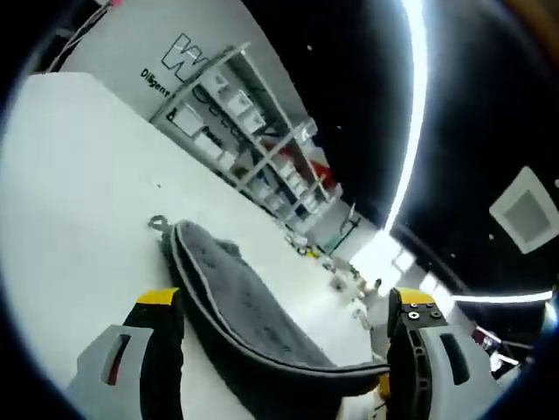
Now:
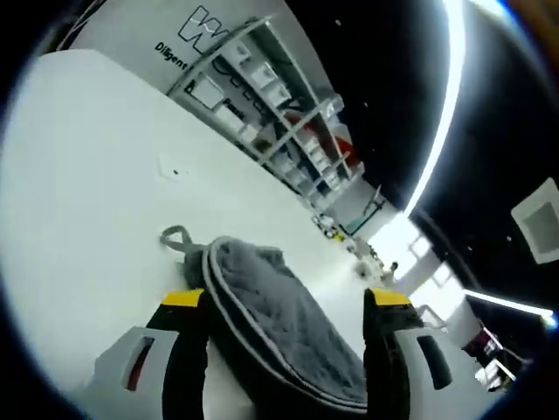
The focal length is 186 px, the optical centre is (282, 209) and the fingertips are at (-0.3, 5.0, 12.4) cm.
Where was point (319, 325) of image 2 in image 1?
[270, 307]
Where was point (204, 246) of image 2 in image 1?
[173, 224]
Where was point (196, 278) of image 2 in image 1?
[168, 259]
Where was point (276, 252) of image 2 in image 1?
[232, 245]
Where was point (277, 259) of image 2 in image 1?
[233, 250]
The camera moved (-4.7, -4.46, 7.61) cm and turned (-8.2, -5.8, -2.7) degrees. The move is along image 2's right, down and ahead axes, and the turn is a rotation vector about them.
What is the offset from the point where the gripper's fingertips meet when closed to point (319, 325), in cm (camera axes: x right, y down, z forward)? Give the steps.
Match in image 1: (270, 307)
Lens distortion: too large to triangulate
Depth by eye: about 19.6 cm
Right of the camera: about 4.6 cm
Down from the camera: about 14.6 cm
From the fingertips = (right, down, depth) - fingertips = (4.6, 14.6, 19.6) - (-0.3, 5.0, 12.4) = (4.9, 9.6, 7.2) cm
Between the fingers? no
